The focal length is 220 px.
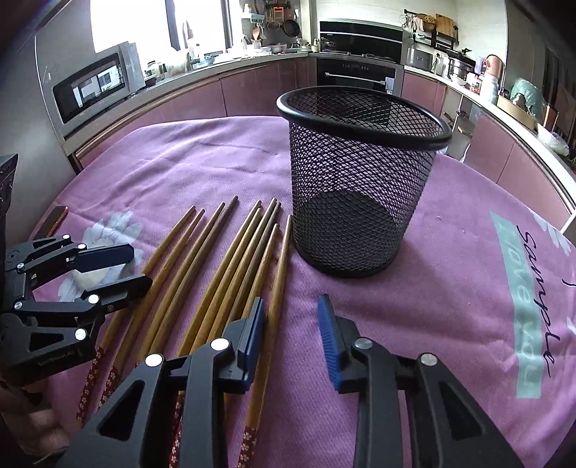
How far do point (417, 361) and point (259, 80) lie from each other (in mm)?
1442

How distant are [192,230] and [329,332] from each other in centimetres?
13.3

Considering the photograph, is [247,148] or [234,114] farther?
[234,114]

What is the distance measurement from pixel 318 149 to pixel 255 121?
0.245 meters

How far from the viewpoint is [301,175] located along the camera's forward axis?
10.2cm

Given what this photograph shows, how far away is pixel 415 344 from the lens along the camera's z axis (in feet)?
0.339

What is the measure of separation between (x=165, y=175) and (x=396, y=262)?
0.840 ft

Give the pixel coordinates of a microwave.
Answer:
(94, 86)

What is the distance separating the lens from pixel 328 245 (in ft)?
0.401

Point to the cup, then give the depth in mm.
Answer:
(360,180), 83 mm

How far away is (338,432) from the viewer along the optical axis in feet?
0.261

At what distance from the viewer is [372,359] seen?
6.8 centimetres

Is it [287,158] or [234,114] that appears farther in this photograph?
[234,114]

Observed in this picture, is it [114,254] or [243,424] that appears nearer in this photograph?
[243,424]

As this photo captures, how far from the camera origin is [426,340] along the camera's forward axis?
0.104m

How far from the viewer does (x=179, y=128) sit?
30.6 cm

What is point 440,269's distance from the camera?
13.2 cm

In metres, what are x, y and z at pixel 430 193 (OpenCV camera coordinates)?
(0.141, -0.055, 0.183)

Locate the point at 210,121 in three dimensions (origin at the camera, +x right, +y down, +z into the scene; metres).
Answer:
(-0.126, -0.205, 0.297)
